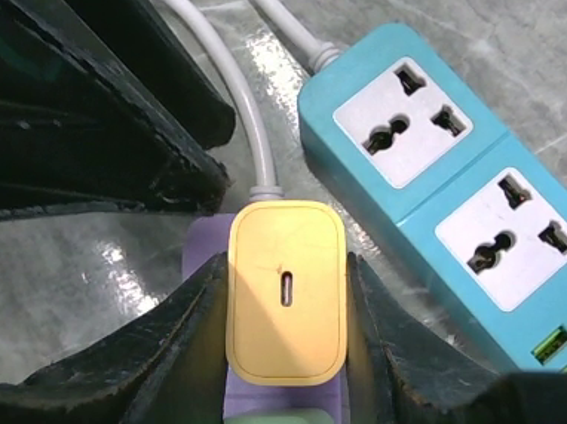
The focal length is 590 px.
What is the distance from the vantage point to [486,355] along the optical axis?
7.64 inches

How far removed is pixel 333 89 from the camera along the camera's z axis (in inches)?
7.51

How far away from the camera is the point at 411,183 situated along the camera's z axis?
182 mm

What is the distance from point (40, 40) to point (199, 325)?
5.8 centimetres

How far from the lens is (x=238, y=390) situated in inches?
6.71

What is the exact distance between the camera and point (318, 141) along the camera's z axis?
19.3 centimetres

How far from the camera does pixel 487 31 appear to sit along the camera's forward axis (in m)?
0.222

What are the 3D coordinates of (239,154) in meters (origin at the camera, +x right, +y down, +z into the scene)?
(-0.016, -0.022, 0.221)

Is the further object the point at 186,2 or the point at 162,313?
the point at 186,2

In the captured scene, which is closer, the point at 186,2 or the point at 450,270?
the point at 450,270

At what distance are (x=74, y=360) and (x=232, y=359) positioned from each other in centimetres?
5.0

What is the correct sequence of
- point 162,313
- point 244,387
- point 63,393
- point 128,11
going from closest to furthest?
1. point 63,393
2. point 162,313
3. point 128,11
4. point 244,387

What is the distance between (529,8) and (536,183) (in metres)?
0.085

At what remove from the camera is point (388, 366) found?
0.083 m

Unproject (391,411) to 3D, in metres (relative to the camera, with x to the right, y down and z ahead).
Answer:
(0.012, 0.023, 0.068)

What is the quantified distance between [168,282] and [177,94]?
0.287 feet

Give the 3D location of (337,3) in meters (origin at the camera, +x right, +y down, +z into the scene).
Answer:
(0.022, -0.083, 0.230)

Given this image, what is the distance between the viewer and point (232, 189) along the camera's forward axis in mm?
219

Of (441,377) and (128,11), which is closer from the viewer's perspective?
(441,377)

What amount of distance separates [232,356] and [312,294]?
23mm

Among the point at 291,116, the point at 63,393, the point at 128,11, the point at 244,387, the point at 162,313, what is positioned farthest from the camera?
the point at 291,116

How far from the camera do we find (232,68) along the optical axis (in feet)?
0.721

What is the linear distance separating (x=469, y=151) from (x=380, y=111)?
31 mm
